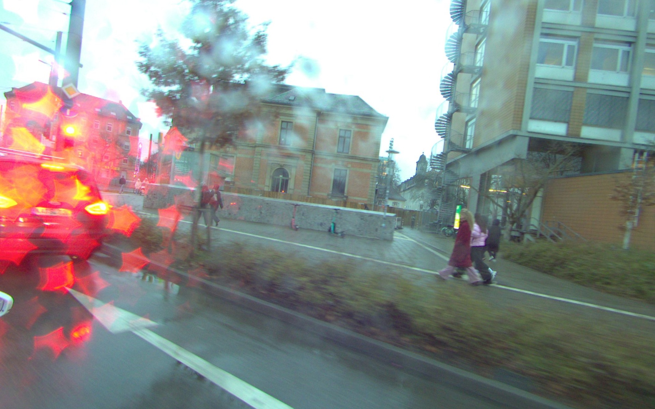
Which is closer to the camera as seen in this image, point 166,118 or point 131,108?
point 166,118

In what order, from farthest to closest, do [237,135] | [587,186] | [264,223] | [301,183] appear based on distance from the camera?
[301,183], [587,186], [264,223], [237,135]

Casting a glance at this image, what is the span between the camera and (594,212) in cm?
2012

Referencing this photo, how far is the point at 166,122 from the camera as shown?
22.5 ft

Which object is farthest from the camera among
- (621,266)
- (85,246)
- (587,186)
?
(587,186)

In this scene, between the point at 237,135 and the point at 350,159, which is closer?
the point at 237,135

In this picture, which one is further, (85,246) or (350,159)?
(350,159)

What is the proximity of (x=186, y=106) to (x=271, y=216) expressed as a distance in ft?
39.2

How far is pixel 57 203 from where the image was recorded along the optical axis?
514 centimetres

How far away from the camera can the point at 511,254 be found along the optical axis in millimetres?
15521

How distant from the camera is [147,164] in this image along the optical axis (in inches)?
524

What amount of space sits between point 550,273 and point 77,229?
1377 centimetres

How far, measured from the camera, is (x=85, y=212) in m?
5.35

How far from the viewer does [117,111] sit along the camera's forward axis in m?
12.6

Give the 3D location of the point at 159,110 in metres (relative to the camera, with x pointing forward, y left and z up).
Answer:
(6.64, 3.33, 1.96)

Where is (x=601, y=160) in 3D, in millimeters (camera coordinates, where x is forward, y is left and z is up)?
(24178, -19574, 3683)

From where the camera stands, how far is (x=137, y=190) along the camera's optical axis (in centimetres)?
3577

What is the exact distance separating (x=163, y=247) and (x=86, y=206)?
9.25 ft

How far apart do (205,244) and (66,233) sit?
343 cm

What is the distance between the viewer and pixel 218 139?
742 cm

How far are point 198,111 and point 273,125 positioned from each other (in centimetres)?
183

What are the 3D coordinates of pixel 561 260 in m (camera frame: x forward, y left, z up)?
(11.87, -8.20, -1.58)

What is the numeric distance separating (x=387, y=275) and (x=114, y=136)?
40.1ft
